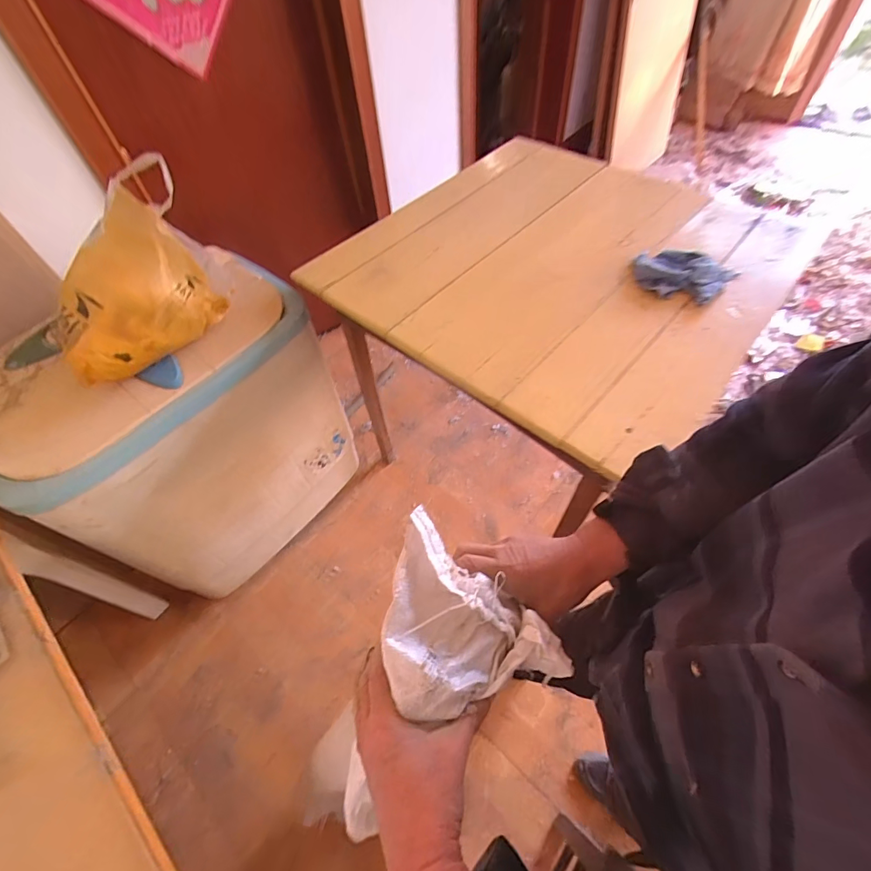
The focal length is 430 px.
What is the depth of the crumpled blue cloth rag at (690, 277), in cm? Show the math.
Endpoints: (632, 260), (731, 280)
True span ≈ 22.0 cm
Span in the image = √((731 − 632)² + (280 − 260)²) = 101 px
Depth = focal length × true span ÷ span in the image = 430 × 22.0 ÷ 101 = 93.7 cm
